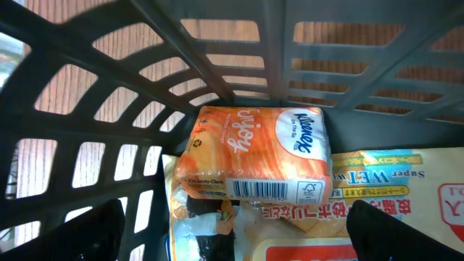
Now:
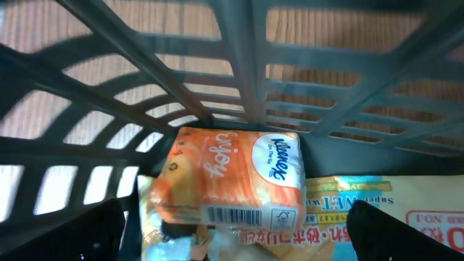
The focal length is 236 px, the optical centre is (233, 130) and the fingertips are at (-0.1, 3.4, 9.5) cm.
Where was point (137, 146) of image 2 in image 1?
[160, 125]
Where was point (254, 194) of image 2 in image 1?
[280, 167]
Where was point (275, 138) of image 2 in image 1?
[297, 113]
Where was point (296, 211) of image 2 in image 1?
[323, 183]
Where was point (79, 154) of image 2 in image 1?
[108, 131]
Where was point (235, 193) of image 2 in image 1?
[260, 166]
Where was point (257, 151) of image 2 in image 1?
[280, 126]
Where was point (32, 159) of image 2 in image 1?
[66, 135]
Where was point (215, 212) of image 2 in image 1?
[241, 185]
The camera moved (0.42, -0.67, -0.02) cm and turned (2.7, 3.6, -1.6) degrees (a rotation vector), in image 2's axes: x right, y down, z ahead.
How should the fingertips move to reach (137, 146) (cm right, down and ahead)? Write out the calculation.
Same point in image 1: (160, 125)
Lens distortion: small
Without the rotation = (160, 125) rotated by (-2.7, -3.6, 1.6) degrees = (143, 134)
Disparity in y = 134 - 146 = -12 px
Pixels from centre = 134 - 130 = 4 px
Depth = (focal length * move down - pixels from centre * move ahead) / disparity = (236 * (-0.67) - 4 * (-0.02)) / (-12) = (-158.12 - (-0.08)) / (-12) = -158.04 / (-12) = 13.2 cm
Right of the camera = (x - centre x) * depth / focal length = (137 - 233) * 13.2 / 236 = -5.4 cm
Down from the camera = (y - centre y) * depth / focal length = (146 - 130) * 13.2 / 236 = 0.9 cm
From the fingertips = (right, down, depth) - fingertips = (-5.4, 0.9, 13.2) - (-0.1, 3.4, 9.5) = (-5.3, -2.5, 3.7) cm
Is that point where the fingertips would close? no
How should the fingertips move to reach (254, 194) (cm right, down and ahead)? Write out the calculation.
Same point in image 1: (280, 167)
Lens distortion: small
Without the rotation = (280, 167) rotated by (-2.7, -3.6, 1.6) degrees = (264, 179)
Disparity in y = 179 - 194 = -15 px
Pixels from centre = 179 - 130 = 49 px
Depth = (focal length * move down - pixels from centre * move ahead) / disparity = (236 * (-0.67) - 49 * (-0.02)) / (-15) = (-158.12 - (-0.98)) / (-15) = -157.14 / (-15) = 10.5 cm
Right of the camera = (x - centre x) * depth / focal length = (254 - 233) * 10.5 / 236 = 0.9 cm
Down from the camera = (y - centre y) * depth / focal length = (194 - 130) * 10.5 / 236 = 2.8 cm
From the fingertips = (right, down, depth) - fingertips = (0.9, 2.8, 10.5) - (-0.1, 3.4, 9.5) = (1.0, -0.6, 1.0) cm
Is that point where the fingertips would close? maybe
